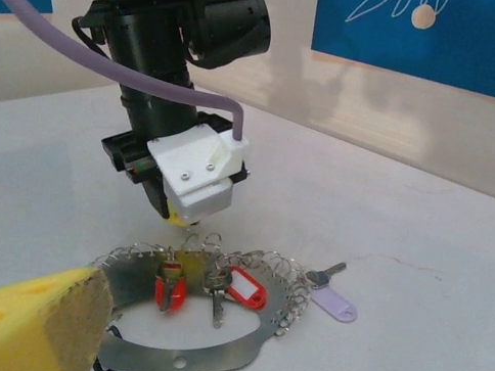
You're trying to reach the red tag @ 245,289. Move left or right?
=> left
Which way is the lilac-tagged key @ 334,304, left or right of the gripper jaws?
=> right
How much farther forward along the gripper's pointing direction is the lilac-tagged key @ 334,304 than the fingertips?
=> roughly 6.9 inches
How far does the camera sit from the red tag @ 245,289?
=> roughly 13.2 inches
